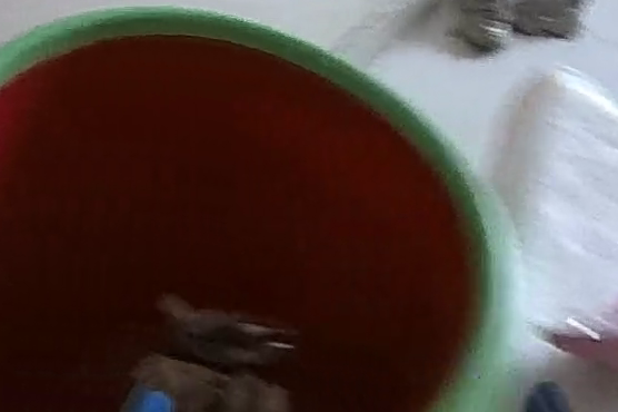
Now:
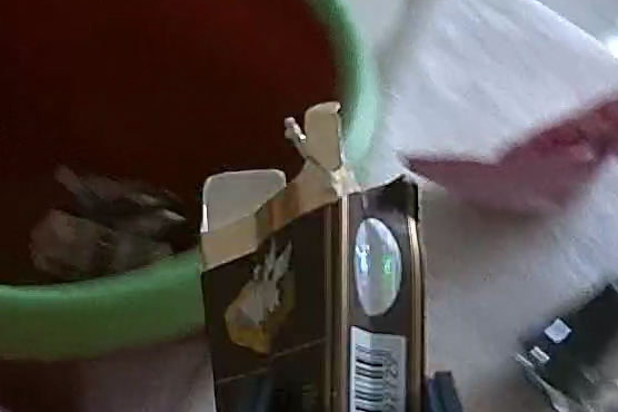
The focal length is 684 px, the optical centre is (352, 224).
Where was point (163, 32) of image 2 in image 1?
[270, 186]
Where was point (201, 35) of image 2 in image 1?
[312, 189]
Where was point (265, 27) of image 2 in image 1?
[382, 187]
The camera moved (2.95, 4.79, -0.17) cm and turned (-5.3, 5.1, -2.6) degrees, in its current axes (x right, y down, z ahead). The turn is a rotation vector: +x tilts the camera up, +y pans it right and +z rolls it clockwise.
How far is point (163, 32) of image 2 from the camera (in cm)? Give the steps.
Match in image 1: (270, 186)
Lens distortion: too large to triangulate
Depth ~ 34.9 cm
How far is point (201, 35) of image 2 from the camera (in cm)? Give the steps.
Match in image 1: (312, 189)
Lens distortion: too large to triangulate
Depth ~ 34.3 cm
